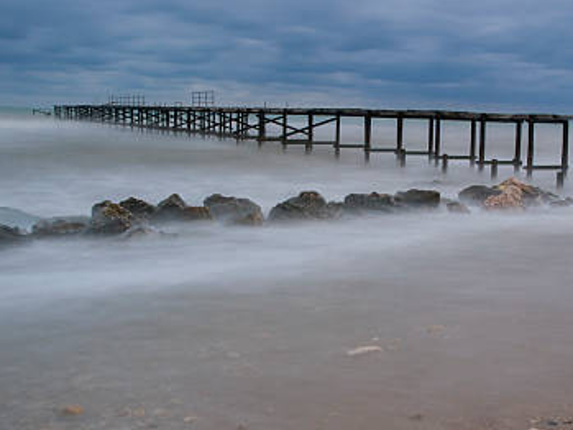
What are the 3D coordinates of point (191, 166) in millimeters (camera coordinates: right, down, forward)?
(-3013, -1543, 23266)

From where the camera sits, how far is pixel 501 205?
1228cm

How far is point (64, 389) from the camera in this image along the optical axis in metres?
3.81

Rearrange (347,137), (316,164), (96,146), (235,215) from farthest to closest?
(347,137), (96,146), (316,164), (235,215)

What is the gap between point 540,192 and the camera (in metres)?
13.5

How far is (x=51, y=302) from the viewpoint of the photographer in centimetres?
608

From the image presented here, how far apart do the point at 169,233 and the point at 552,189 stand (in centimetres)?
1271

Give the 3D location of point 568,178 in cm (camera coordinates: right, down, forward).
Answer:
(990, -133, 2378)

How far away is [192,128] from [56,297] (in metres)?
47.0

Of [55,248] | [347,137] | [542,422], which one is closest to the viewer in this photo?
[542,422]

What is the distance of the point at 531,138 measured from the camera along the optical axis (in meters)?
20.4

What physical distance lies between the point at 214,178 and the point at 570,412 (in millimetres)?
17459

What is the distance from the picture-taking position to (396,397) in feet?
11.2

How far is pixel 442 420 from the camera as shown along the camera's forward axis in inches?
122

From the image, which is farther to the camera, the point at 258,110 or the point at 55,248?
the point at 258,110

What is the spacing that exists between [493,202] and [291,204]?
12.6 feet

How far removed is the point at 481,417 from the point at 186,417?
137 cm

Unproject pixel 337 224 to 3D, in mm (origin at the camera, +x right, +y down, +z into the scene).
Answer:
(812, 142, 11078)

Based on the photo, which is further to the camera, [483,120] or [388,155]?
[388,155]

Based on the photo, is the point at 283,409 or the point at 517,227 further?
the point at 517,227

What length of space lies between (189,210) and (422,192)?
429 cm

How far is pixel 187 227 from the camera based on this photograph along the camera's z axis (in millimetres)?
10552

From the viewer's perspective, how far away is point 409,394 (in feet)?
11.3
